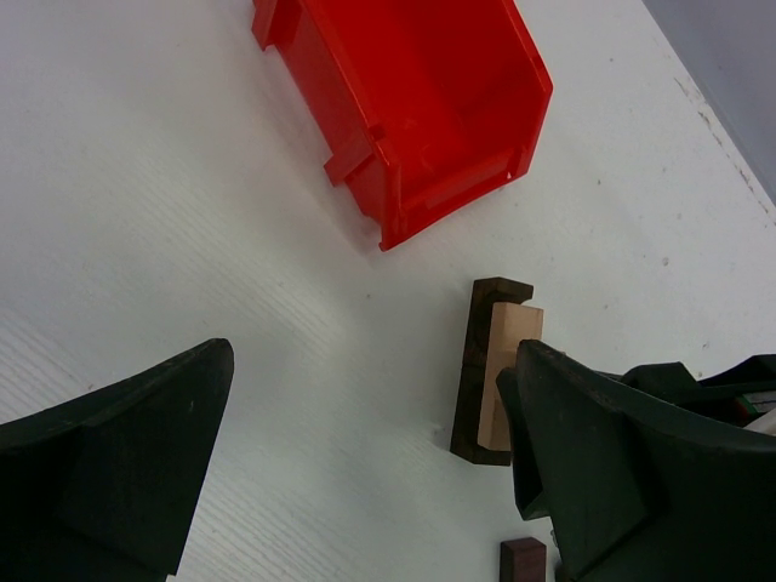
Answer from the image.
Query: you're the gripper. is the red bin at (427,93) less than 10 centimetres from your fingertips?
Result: No
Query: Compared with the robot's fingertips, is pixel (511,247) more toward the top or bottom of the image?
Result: Top
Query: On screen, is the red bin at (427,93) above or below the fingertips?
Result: Above
